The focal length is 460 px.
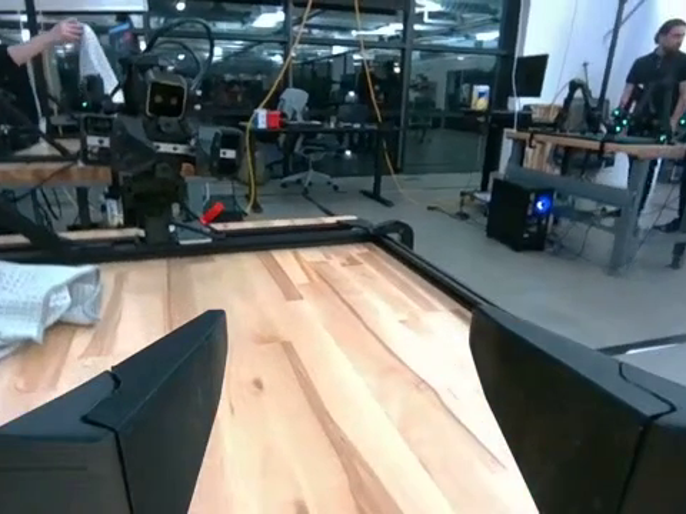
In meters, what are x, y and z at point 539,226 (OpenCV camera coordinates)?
(1.464, -0.232, 3.577)

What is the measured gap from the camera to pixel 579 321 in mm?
2538

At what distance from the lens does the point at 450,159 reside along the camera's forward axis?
517.2cm

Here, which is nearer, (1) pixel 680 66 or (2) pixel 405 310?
(2) pixel 405 310

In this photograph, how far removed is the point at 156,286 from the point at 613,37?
450.0 centimetres

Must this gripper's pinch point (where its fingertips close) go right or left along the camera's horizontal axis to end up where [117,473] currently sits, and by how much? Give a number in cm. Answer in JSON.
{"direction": "left", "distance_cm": 3.2}

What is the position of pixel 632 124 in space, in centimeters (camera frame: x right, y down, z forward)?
(201.6, -92.5, 335.6)

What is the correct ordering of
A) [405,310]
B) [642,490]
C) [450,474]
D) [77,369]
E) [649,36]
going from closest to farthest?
[642,490] < [450,474] < [77,369] < [405,310] < [649,36]

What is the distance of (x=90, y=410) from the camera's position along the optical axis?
0.195ft

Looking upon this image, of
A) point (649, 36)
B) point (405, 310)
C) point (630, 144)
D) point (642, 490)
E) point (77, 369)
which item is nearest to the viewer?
point (642, 490)

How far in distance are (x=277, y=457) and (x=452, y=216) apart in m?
4.421

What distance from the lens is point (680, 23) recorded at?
337.1 centimetres

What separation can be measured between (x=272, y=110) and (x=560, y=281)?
291.3cm

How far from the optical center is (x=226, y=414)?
14.68 inches

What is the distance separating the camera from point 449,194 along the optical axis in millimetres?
5350

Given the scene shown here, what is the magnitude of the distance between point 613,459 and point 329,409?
0.340 m

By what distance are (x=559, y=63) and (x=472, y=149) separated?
3.949 ft

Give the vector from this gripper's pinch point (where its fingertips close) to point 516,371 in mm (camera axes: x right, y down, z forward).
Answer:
(29, 4, -19)

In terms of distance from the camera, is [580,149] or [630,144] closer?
[630,144]

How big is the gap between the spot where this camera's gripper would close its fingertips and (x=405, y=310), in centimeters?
47.4

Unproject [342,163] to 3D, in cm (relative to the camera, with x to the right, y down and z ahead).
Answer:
(-1.7, -106.7, 532.1)

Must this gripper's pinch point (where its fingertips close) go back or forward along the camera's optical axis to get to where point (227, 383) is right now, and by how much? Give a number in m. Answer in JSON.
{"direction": "forward", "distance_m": 0.304}

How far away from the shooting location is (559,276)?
3177 millimetres

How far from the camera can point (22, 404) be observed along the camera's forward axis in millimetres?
366

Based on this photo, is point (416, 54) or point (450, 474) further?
point (416, 54)

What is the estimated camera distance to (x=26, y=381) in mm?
395

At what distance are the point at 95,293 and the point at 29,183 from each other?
48.55 inches
